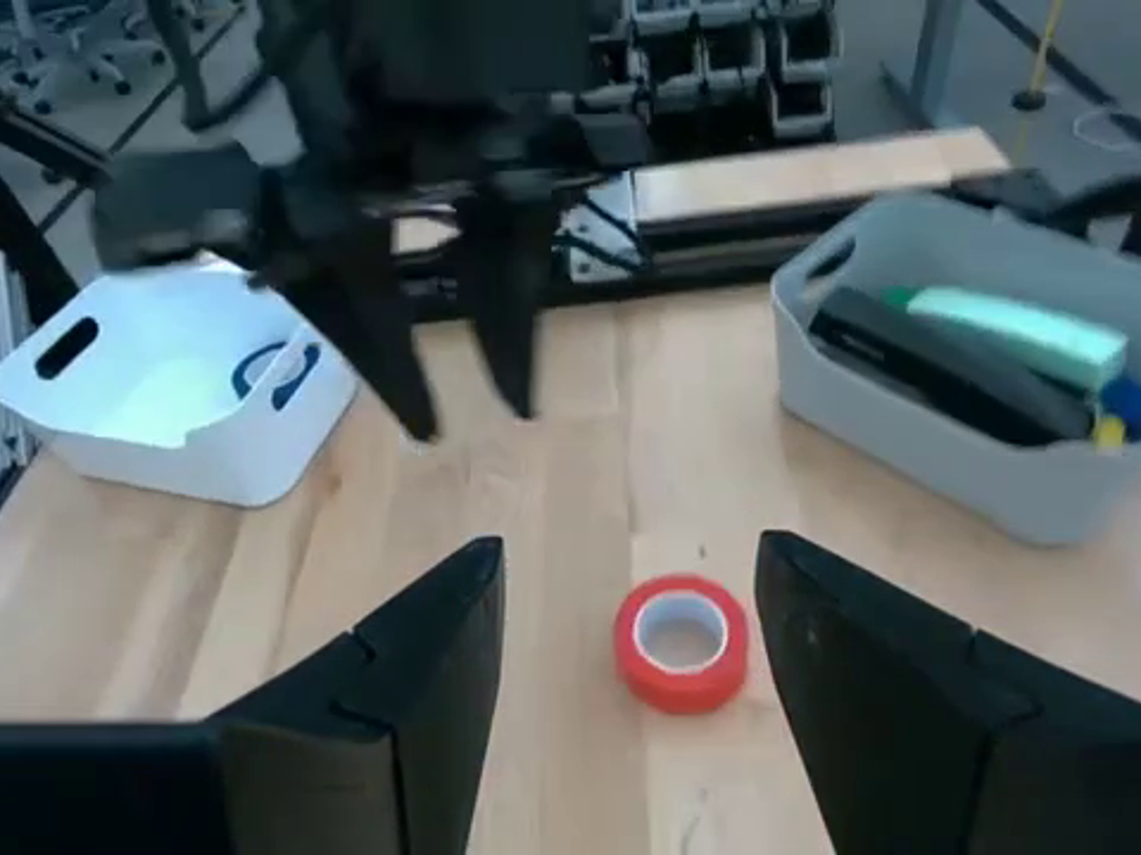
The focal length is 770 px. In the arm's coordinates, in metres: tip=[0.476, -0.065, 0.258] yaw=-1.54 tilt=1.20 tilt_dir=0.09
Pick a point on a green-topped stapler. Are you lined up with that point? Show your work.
Green-topped stapler: at (992, 333)
Spot straight below the gripper: below the picture
Error right in the picture ≈ 0.202 m
Error up in the picture ≈ 0.280 m
Picture right, in the arm's axes = (cos(yaw), sin(yaw)) = (cos(-1.54), sin(-1.54)) = (0.031, -1.000)
Picture up, in the arm's axes = (-sin(yaw), cos(yaw)) = (1.000, 0.031)
Move = error right × picture right + error up × picture up = 0.202 × (0.031, -1.000) + 0.280 × (1.000, 0.031) = (0.286, -0.193) m
Goal = tip + move = (0.476, -0.065) + (0.286, -0.193) = (0.762, -0.258) m
Length of the move = √(0.286² + (-0.193)²) = 0.345 m
Lined up (within 0.02 m)? 0.345 ≥ 0.02, so no
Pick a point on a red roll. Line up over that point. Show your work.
Red roll: at (678, 642)
Spot straight below the gripper: below the picture
Error right in the picture ≈ 0.013 m
Error up in the picture ≈ 0.141 m
Picture right, in the arm's axes = (cos(yaw), sin(yaw)) = (cos(-1.54), sin(-1.54)) = (0.031, -1.000)
Picture up, in the arm's axes = (-sin(yaw), cos(yaw)) = (1.000, 0.031)
Move = error right × picture right + error up × picture up = 0.013 × (0.031, -1.000) + 0.141 × (1.000, 0.031) = (0.141, -0.009) m
Goal = tip + move = (0.476, -0.065) + (0.141, -0.009) = (0.617, -0.074) m
Length of the move = √(0.141² + (-0.009)²) = 0.141 m
Lined up to begin with (within 0.02 m)? 0.141 ≥ 0.02, so no
